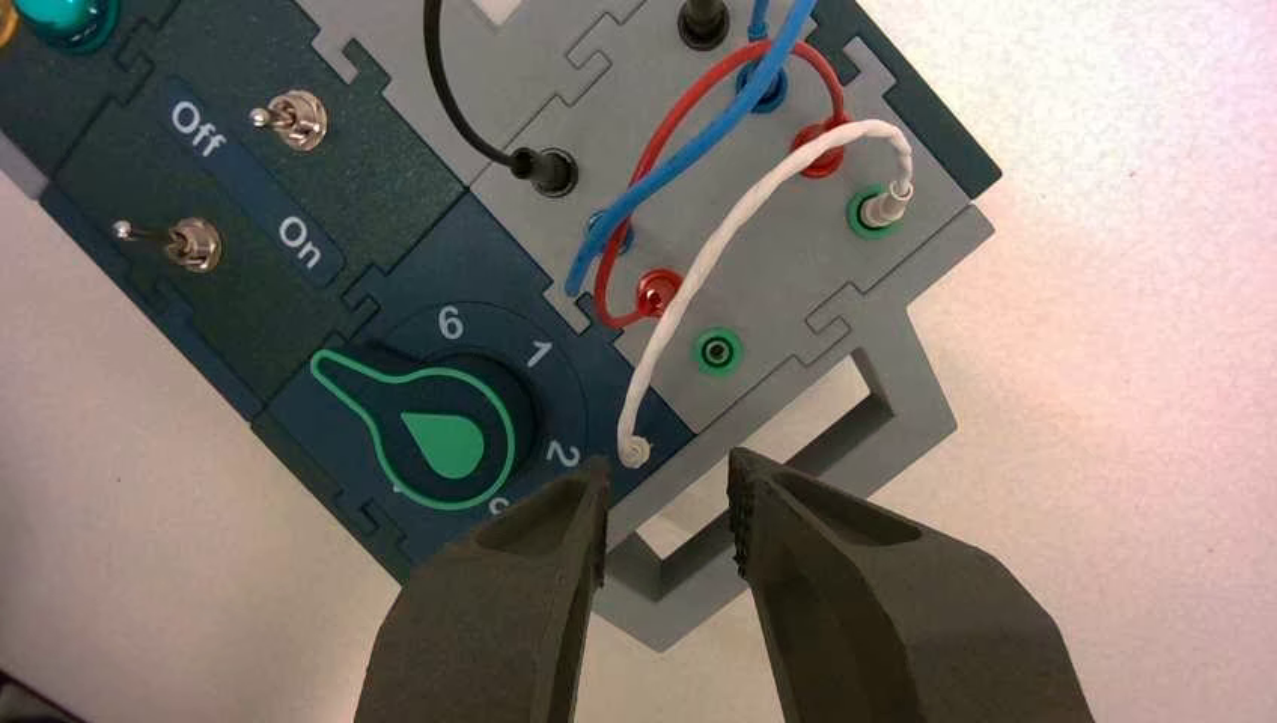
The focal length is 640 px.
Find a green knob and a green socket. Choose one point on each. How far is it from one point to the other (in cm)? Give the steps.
Green knob: at (437, 437), depth ≈ 18.0 cm
Green socket: at (857, 222), depth ≈ 17.4 cm
Gap across the image ≈ 13.0 cm
Depth gap = 18.0 - 17.4 = 0.6 cm
Distance = √(gap across the image² + depth gap²) = √(13.0² + 0.6²) = 13.0 cm
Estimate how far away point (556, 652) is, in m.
0.07
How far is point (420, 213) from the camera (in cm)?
19.1
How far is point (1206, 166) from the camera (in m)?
0.24
